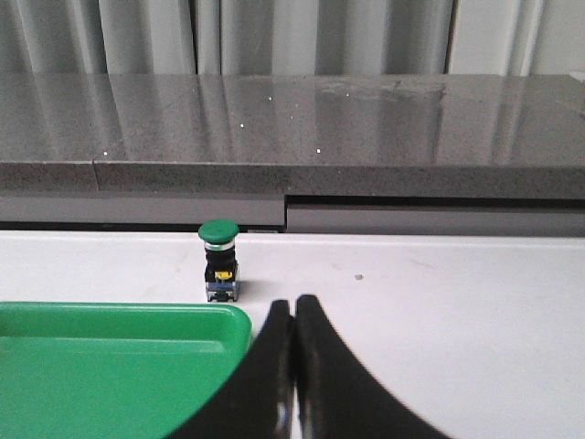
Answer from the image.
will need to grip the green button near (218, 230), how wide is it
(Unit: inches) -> 1.4 in, roughly.
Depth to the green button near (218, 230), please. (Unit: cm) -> The camera is 42.4 cm from the green button near (218, 230).
